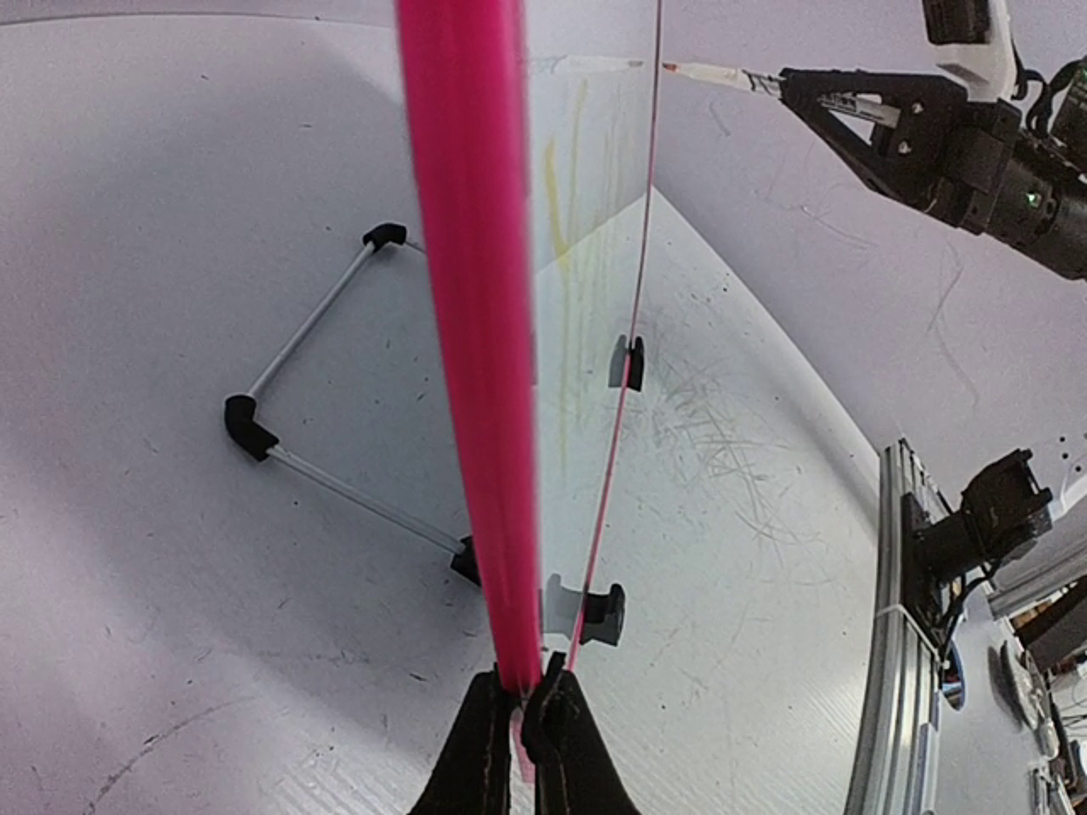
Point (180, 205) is 0.0 cm above the table.
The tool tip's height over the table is 9.9 cm.
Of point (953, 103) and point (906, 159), point (953, 103) is higher.
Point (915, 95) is 23.5 cm above the table.
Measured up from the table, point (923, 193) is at 20.6 cm.
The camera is 18.5 cm above the table.
